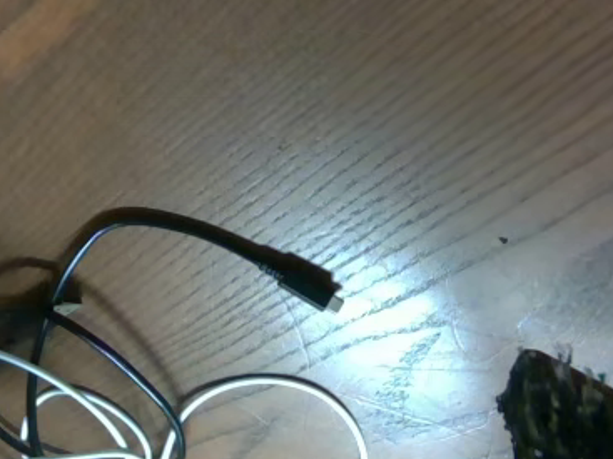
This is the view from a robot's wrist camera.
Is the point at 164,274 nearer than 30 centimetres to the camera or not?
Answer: yes
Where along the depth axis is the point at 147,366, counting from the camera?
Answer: 24.2 centimetres
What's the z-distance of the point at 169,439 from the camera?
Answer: 25.5 centimetres
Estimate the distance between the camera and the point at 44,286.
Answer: 22.8 centimetres
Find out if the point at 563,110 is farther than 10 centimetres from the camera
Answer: yes
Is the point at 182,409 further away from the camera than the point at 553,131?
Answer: yes
